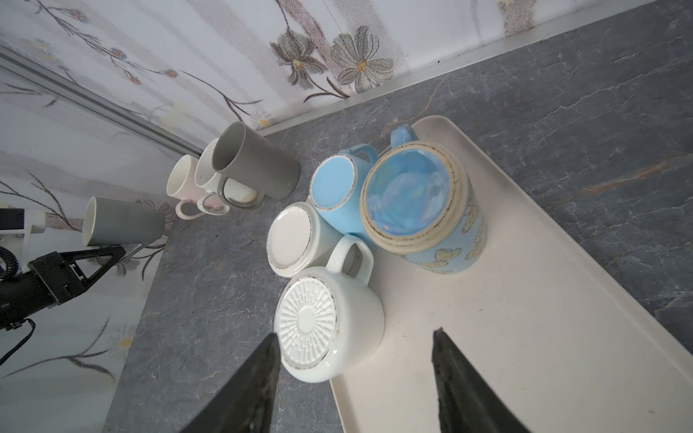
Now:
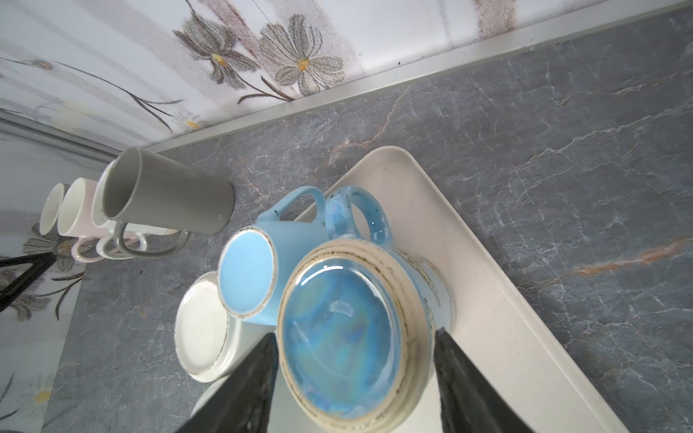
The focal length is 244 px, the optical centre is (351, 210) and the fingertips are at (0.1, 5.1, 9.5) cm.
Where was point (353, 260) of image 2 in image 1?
[417, 147]
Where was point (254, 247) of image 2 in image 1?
[338, 165]
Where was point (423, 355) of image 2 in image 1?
[464, 188]
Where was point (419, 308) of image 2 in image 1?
[461, 169]
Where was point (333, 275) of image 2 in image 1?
[402, 159]
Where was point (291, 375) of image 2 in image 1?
[372, 223]
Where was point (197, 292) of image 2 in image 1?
[287, 212]
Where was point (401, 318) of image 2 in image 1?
[449, 169]
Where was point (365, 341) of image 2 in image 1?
[424, 188]
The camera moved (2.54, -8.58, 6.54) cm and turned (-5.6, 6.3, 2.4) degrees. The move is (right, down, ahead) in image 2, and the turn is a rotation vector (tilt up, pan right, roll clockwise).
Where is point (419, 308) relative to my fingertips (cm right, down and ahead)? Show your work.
Match in image 1: (461, 169)
Lens distortion: small
With the camera's turn undone = (461, 169) rotated by (5.6, -6.3, -2.4) degrees = (430, 142)
Parallax in y = 142 - 308 = -166 px
Pixels from centre = 142 - 210 = -68 px
Depth = (focal length · move down - pixels from centre · move ahead) / parallax = (244 · (-8.58) - (-68) · 6.54) / (-166) = (-2093.52 - (-444.72)) / (-166) = -1648.8 / (-166) = 9.9 cm
Right of the camera ≈ 2.8 cm
Down from the camera ≈ 3.7 cm
Offset = (right, down, depth) - fingertips = (2.8, 3.7, 9.9) - (0.1, 5.1, 9.5) = (2.7, -1.4, 0.4) cm
Between the fingers? maybe
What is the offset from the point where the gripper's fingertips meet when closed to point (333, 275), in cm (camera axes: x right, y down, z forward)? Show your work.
Match in image 1: (402, 159)
Lens distortion: small
With the camera's turn undone = (402, 159) rotated by (5.6, -6.3, -2.4) degrees = (373, 133)
Parallax in y = 133 - 275 = -142 px
Pixels from centre = 133 - 210 = -77 px
Depth = (focal length · move down - pixels from centre · move ahead) / parallax = (244 · (-8.58) - (-77) · 6.54) / (-142) = (-2093.52 - (-503.58)) / (-142) = -1589.94 / (-142) = 11.2 cm
Right of the camera ≈ -0.8 cm
Down from the camera ≈ 2.8 cm
Offset = (right, down, depth) - fingertips = (-0.8, 2.8, 11.2) - (0.1, 5.1, 9.5) = (-0.9, -2.3, 1.7) cm
Between the fingers? no
